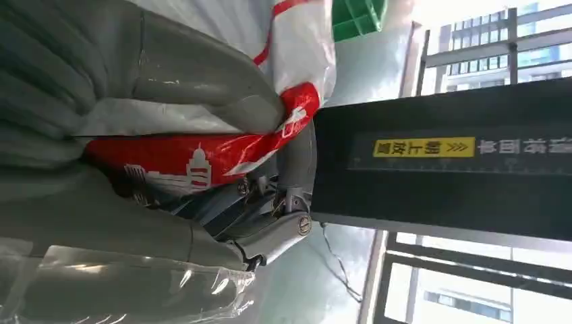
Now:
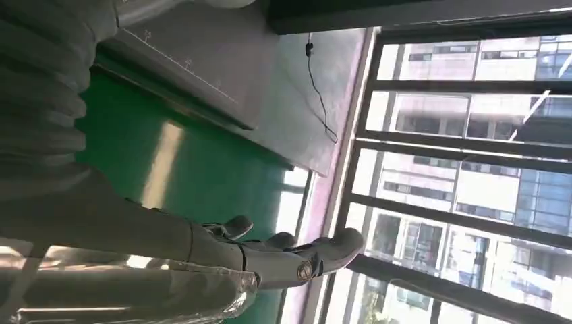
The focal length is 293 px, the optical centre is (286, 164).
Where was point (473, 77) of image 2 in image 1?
hidden
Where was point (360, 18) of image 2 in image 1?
[380, 224]
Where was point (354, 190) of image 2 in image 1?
[386, 312]
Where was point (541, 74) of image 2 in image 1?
out of view
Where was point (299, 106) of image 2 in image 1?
[314, 273]
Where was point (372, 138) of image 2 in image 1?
[403, 252]
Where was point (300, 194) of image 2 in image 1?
out of view
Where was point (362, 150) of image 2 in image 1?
[394, 266]
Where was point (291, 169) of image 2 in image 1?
out of view
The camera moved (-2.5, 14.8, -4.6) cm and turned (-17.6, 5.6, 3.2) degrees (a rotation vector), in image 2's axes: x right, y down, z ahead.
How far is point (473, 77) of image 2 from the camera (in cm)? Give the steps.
In image 1: hidden, so can't triangulate
Depth by eye ≈ 248.7 cm
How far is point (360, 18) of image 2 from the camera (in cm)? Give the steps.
In image 1: (380, 224)
Lens distortion: small
With the camera's turn undone = (380, 224) rotated by (17.6, -5.6, -3.2) degrees = (349, 128)
Disparity in y = 128 - 18 = 110 px
Pixels from centre = 128 - 164 = -36 px
Depth = (focal length · move down - pixels from centre · move ahead) / disparity = (293 · 14.8 - (-36) · (-4.6)) / 110 = (4336.4 - 165.6) / 110 = 4170.8 / 110 = 37.9 cm
